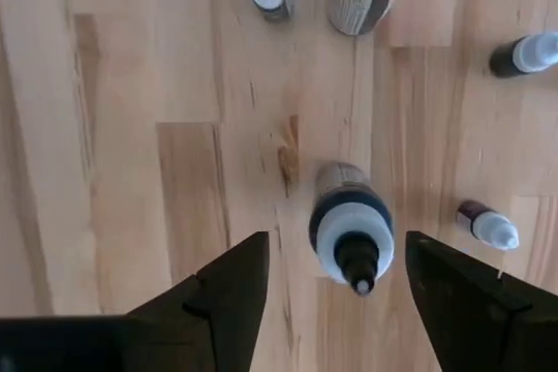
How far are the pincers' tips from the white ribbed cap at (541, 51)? It's 13.5 cm.
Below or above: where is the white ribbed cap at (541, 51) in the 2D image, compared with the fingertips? The white ribbed cap at (541, 51) appears above the fingertips in the 2D image.
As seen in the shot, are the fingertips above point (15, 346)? Yes.
